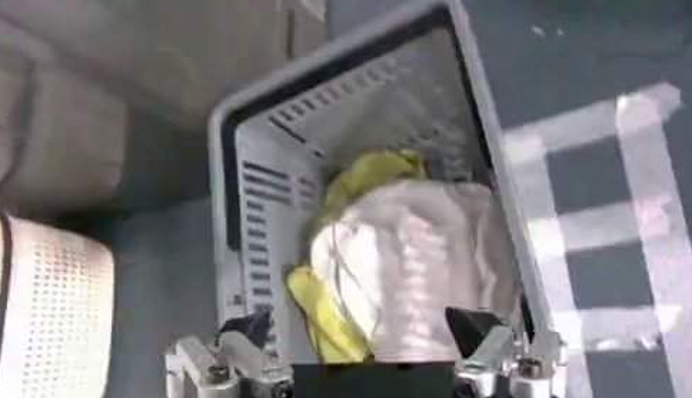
- please estimate depth for the pale hamper at [10, 322]
(Unit: millimetres) Leave out the unit.
= 625
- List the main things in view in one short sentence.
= There is a pale slotted basket holding fabric, a white perforated object at the left, pale strips in a grid on the dark floor, and gripper parts at the bottom.
- For this image, determine the depth of the spot at pixel [279, 92]. (Unit: millimetres) Leave out the unit.
= 456
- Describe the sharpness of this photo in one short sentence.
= The photo is soft and somewhat blurry, with little fine detail.
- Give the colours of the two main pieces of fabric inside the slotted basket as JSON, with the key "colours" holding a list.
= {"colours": ["white", "yellow"]}
